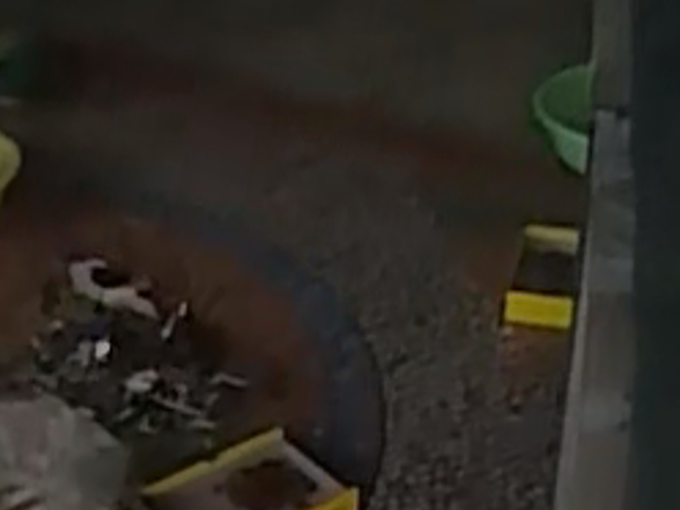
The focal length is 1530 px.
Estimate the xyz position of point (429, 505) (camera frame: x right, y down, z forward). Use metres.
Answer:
(0.102, 0.291, 1.789)

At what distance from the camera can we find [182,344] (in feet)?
6.398

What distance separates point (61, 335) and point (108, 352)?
2.55 inches

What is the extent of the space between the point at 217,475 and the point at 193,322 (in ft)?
0.910

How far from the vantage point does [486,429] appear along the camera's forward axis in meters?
1.914

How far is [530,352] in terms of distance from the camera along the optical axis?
6.546ft

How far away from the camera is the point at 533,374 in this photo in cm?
196.8

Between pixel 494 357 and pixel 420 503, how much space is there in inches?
11.56

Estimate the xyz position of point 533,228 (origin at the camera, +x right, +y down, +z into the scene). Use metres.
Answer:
(0.260, -0.034, 2.125)

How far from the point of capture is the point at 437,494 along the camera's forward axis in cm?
182.0

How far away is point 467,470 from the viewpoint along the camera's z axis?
6.091 feet

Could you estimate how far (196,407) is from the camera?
6.095 ft

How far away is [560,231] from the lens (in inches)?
82.78

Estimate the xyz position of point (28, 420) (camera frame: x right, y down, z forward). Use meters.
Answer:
(-0.339, 0.181, 1.641)

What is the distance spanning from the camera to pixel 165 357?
191.7cm

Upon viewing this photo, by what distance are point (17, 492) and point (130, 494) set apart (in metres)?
0.129
